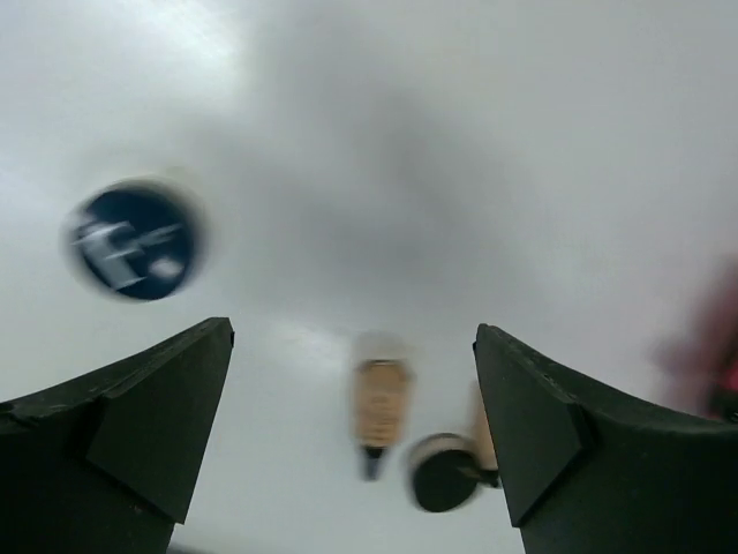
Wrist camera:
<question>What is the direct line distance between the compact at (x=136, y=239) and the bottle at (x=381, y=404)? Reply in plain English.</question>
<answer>The compact at (x=136, y=239) and the bottle at (x=381, y=404) are 17.8 cm apart.</answer>
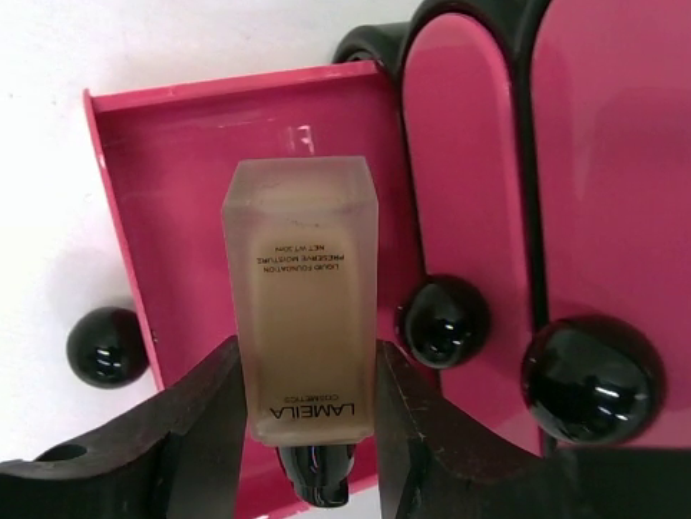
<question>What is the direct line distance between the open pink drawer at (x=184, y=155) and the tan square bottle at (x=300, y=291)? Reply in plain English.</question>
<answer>The open pink drawer at (x=184, y=155) and the tan square bottle at (x=300, y=291) are 12.3 cm apart.</answer>
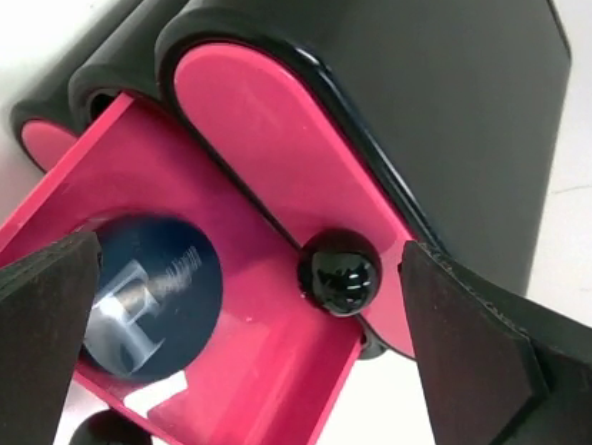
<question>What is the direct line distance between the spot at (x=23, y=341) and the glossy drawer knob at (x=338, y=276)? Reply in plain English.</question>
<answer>The spot at (x=23, y=341) and the glossy drawer knob at (x=338, y=276) are 10.7 cm apart.</answer>
